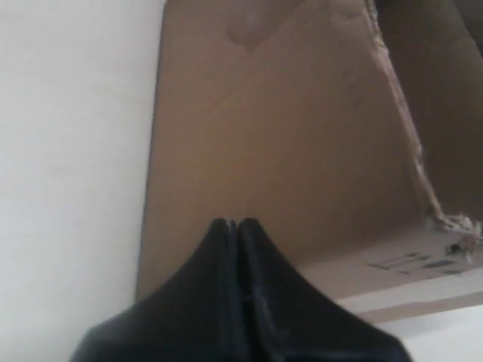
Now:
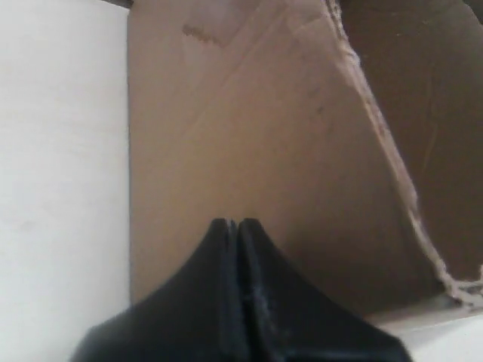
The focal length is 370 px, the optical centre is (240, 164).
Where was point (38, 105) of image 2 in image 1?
[75, 69]
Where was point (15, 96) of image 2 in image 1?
[55, 58]
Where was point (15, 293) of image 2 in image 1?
[41, 229]
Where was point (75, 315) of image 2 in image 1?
[91, 257]
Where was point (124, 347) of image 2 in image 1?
on the gripper
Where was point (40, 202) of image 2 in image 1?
[69, 155]
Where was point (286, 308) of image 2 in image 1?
on the gripper
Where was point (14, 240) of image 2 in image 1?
[45, 183]
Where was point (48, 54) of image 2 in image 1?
[87, 26]
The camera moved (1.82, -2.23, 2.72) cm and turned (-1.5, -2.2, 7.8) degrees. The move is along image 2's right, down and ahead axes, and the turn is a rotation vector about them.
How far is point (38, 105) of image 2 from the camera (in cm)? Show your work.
Same point in image 1: (75, 69)
Lens distortion: small
Corrected for the turn = (75, 69) rotated by (1.5, 2.2, -7.8) degrees = (79, 82)
Parallax in x = 79 - 38 = 41 px
Pixels from centre = 79 - 240 = -161 px
Depth = (focal length * move right - pixels from centre * move ahead) / parallax = (370 * 1.82 - (-161) * 2.72) / 41 = (673.4 - (-437.92)) / 41 = 1111.32 / 41 = 27.1 cm
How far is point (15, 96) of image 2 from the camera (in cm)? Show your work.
Same point in image 1: (55, 58)
Lens distortion: small
Corrected for the turn = (55, 58) rotated by (1.5, 2.2, -7.8) degrees = (58, 74)
Parallax in x = 58 - 15 = 43 px
Pixels from centre = 58 - 240 = -182 px
Depth = (focal length * move right - pixels from centre * move ahead) / parallax = (370 * 1.82 - (-182) * 2.72) / 43 = (673.4 - (-495.04)) / 43 = 1168.44 / 43 = 27.2 cm
